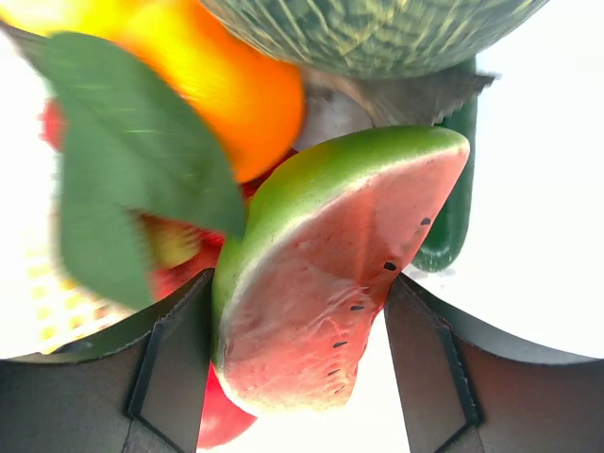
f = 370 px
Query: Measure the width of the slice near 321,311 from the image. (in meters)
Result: 0.056 meters
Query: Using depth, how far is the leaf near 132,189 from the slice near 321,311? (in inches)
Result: 3.0 inches
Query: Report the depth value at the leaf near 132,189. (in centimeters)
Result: 12.4 centimeters
